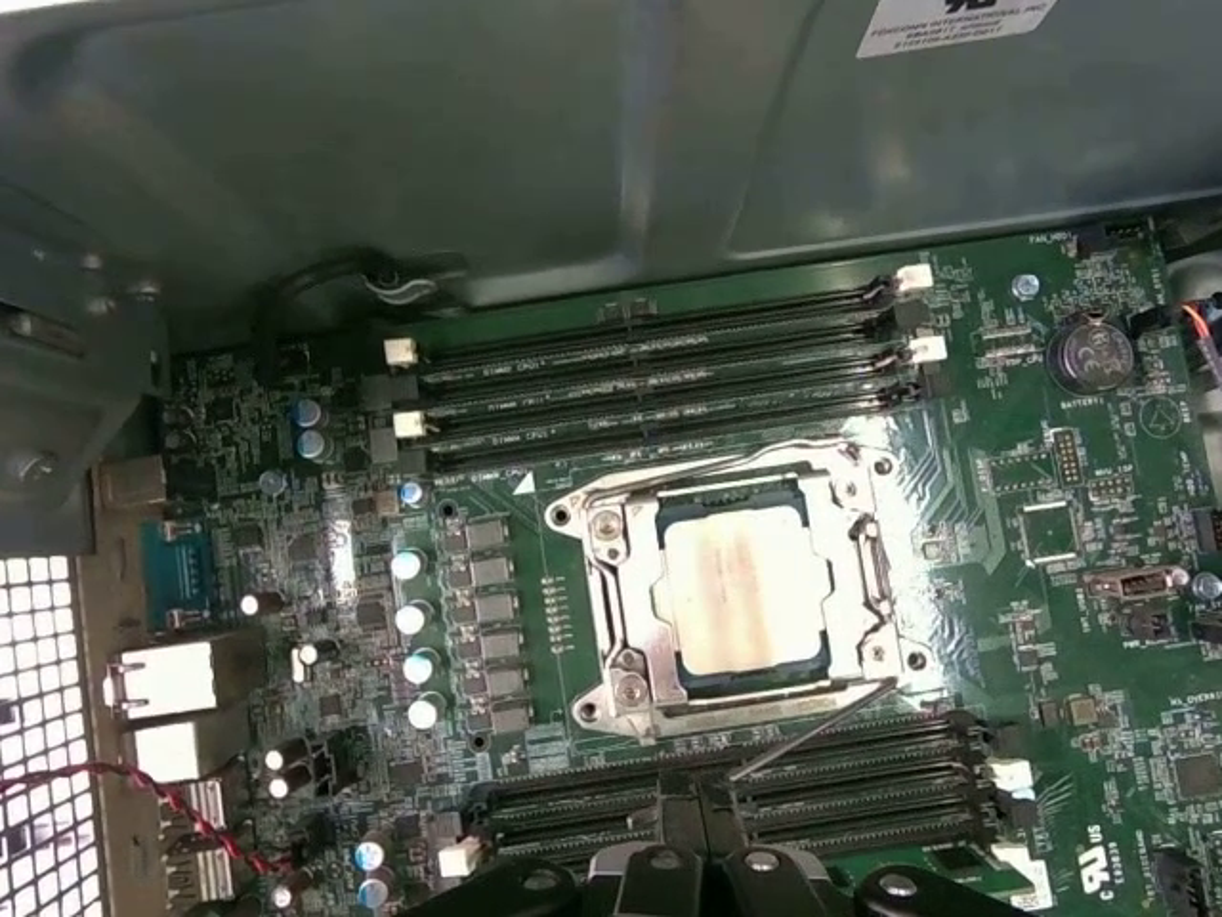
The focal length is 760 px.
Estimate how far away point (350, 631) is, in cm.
21.4
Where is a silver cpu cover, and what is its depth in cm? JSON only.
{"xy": [728, 591], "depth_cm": 21.0}
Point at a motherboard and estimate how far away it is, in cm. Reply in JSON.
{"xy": [510, 564], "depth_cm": 21.4}
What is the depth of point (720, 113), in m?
0.136
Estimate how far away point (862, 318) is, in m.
0.218
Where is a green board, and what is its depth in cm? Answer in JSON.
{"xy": [1028, 486], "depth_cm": 22.0}
